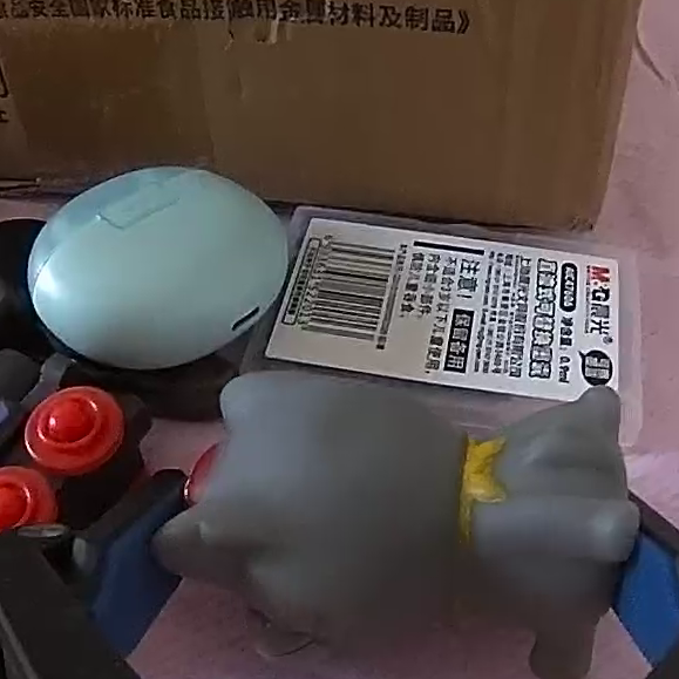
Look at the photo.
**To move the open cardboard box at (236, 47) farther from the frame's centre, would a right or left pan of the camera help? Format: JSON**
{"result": "right"}

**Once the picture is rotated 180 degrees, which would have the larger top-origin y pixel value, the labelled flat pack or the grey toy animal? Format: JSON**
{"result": "the labelled flat pack"}

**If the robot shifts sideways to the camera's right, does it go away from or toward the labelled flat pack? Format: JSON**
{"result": "toward"}

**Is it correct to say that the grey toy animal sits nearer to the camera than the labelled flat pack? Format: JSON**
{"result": "yes"}

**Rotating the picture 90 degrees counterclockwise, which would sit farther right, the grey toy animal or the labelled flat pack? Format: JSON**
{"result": "the grey toy animal"}

